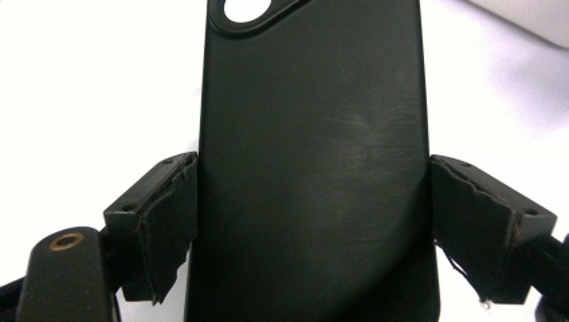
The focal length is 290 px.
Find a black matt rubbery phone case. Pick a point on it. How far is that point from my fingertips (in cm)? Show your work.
Where the fingertips would meet: at (311, 178), depth: about 11.2 cm
Black matt rubbery phone case: at (313, 248), depth: about 7.9 cm
Ahead = object depth - fingertip depth = 7.9 - 11.2 = -3.3 cm
Right of the fingertips: about -0.2 cm
Down from the fingertips: about 1.7 cm
Straight-line distance = sqrt(ahead^2 + right^2 + down^2) = sqrt((-3.3)^2 + (-0.2)^2 + 1.7^2) = 3.7 cm
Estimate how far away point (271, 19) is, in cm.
9.1
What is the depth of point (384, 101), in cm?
8.6
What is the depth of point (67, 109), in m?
0.194
